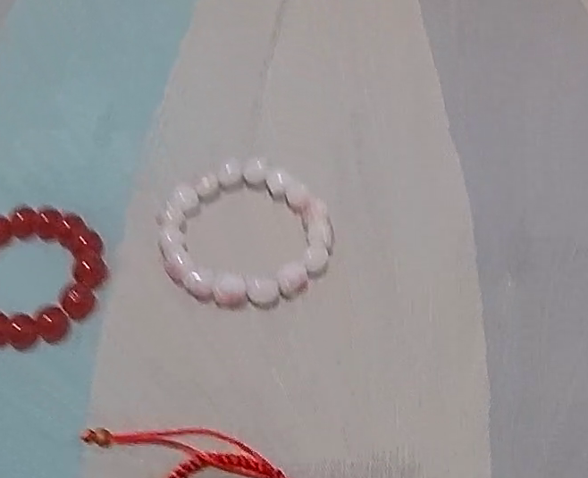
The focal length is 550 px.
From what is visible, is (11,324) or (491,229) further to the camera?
(491,229)

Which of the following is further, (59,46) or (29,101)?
(59,46)

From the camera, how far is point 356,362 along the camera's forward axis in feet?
0.650

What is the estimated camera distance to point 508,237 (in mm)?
233

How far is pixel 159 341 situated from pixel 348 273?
7.9cm

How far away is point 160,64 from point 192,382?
7.62 inches

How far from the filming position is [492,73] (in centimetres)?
30.4

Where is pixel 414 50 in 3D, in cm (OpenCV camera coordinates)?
(7.1, -11.6, 31.3)

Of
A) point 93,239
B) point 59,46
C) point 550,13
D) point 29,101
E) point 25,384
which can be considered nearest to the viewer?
point 25,384

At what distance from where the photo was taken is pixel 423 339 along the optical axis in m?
0.204

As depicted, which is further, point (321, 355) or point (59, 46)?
point (59, 46)

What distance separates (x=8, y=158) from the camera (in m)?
0.262

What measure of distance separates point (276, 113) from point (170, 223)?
86 millimetres

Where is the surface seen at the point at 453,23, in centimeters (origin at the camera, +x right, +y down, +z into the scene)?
(10.3, -14.7, 33.7)

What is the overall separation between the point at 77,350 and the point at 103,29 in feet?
0.755

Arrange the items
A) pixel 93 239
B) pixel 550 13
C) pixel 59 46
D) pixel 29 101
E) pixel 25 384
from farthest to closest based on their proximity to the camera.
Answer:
pixel 550 13
pixel 59 46
pixel 29 101
pixel 93 239
pixel 25 384

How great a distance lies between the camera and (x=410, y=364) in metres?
0.198

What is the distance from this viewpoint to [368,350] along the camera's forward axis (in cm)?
20.1

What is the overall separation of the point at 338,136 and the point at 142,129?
0.316 ft

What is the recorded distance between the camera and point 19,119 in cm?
28.1

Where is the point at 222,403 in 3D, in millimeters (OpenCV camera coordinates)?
(-26, 58, 189)

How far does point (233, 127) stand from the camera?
26.8 cm

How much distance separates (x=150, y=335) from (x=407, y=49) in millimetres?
223
